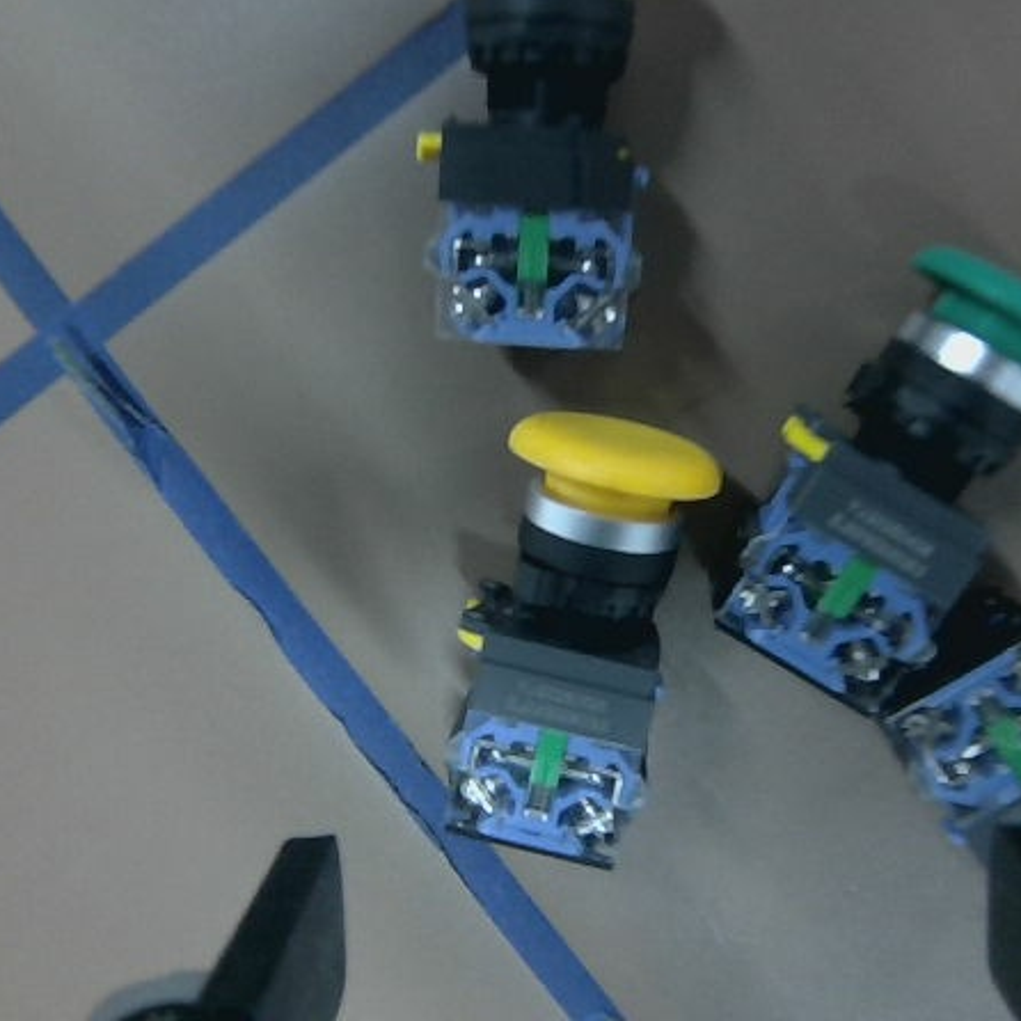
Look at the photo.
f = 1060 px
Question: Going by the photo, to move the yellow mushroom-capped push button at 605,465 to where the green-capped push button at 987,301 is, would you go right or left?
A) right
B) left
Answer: A)

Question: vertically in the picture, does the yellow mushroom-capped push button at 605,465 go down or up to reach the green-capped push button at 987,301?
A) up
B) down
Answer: A)

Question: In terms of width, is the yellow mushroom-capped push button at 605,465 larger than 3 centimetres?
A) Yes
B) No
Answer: B)

